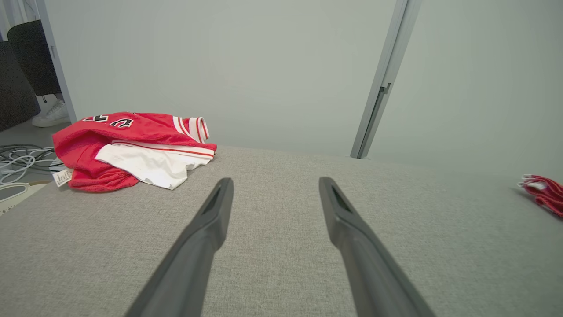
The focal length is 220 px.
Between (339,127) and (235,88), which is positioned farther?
(339,127)

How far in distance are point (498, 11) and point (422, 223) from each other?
718 mm

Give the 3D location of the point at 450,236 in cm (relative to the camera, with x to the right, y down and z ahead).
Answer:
(21.7, 8.7, 27.2)

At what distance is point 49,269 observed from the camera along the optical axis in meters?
0.187

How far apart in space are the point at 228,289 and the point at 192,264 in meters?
0.149

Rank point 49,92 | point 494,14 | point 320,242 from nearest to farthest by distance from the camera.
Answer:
point 320,242 < point 494,14 < point 49,92

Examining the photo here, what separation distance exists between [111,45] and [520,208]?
1.035 meters

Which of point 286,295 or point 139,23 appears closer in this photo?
point 286,295

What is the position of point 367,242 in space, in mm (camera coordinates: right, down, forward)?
(27, 23, 69)

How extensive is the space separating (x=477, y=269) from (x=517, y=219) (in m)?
0.187

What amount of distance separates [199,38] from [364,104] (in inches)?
20.87

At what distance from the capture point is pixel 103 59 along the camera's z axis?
0.619m

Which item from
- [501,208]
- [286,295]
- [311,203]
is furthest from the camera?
[501,208]

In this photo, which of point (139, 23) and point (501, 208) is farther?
point (139, 23)

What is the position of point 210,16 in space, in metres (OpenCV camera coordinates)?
(-0.193, -0.412, 0.572)

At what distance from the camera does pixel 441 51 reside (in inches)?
24.34

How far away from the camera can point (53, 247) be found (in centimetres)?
20.6

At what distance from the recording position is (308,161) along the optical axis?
431mm

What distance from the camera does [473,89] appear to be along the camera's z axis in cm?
66.7

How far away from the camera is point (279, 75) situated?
2.126 feet

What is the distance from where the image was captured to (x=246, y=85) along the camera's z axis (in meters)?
0.663

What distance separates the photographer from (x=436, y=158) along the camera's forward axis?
0.790 m

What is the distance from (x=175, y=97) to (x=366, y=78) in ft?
1.958
